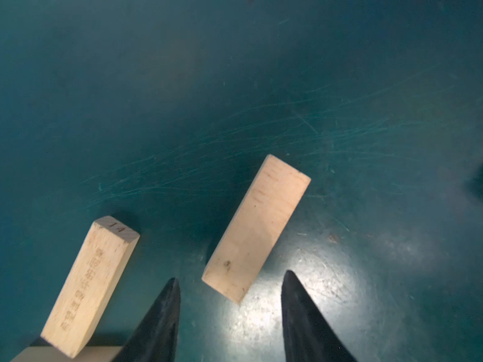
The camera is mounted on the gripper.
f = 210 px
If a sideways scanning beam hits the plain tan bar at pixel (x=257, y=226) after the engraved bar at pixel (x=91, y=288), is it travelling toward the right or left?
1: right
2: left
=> 1: right
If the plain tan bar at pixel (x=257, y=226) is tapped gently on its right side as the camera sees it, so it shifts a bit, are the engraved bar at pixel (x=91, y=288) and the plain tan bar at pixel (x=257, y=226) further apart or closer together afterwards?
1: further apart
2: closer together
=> 2: closer together
